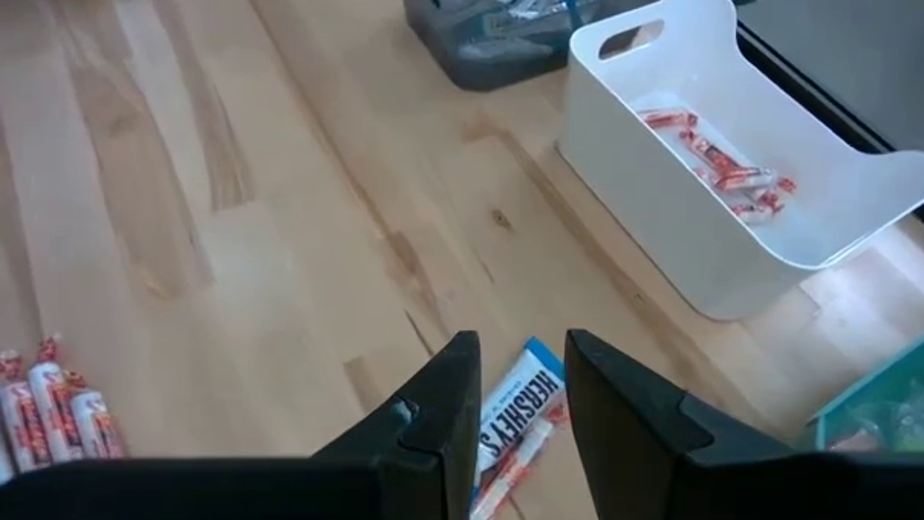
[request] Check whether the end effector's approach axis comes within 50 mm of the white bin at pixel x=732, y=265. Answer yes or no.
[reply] no
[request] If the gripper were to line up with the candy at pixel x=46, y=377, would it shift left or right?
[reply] Left.
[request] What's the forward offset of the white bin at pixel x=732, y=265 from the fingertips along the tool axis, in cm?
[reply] That'd be 14.5 cm.
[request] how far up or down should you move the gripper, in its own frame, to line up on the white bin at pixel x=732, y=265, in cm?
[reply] Move 3.1 cm down.
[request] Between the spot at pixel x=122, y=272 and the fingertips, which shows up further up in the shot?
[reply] In the shot, the spot at pixel x=122, y=272 appears further up.
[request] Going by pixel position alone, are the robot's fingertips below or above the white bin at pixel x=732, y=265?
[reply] In the image, the robot's fingertips are below the white bin at pixel x=732, y=265.
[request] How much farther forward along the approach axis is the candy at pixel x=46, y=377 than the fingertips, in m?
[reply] About 0.113 m along the axis.
